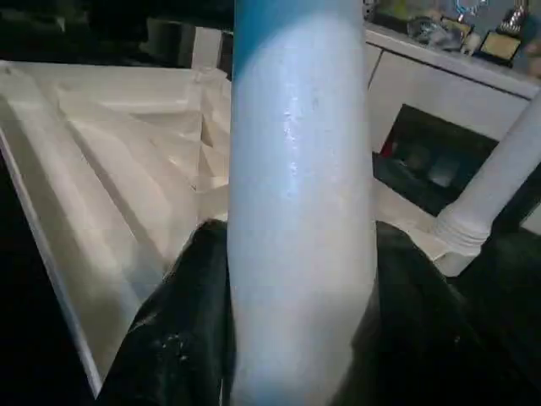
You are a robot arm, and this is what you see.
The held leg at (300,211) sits 8 centimetres from the camera.
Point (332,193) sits 8 centimetres from the camera.
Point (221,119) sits 50 centimetres from the camera.
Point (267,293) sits 8 centimetres from the camera.
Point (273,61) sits 9 centimetres from the camera.
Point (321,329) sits 8 centimetres from the camera.
